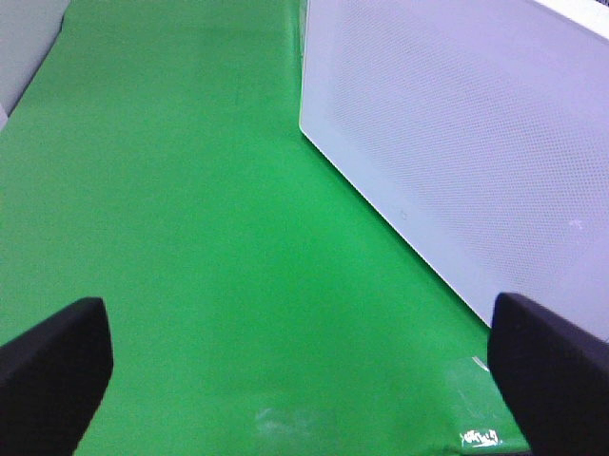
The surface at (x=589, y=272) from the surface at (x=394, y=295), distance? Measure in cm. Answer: 16.1
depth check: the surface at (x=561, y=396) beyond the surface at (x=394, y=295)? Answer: no
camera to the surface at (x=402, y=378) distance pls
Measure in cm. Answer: 36.8
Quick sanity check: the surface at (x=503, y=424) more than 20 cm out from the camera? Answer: yes
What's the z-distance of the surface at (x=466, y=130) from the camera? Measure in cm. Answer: 32.8
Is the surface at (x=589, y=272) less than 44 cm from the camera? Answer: yes
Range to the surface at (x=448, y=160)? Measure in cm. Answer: 35.4
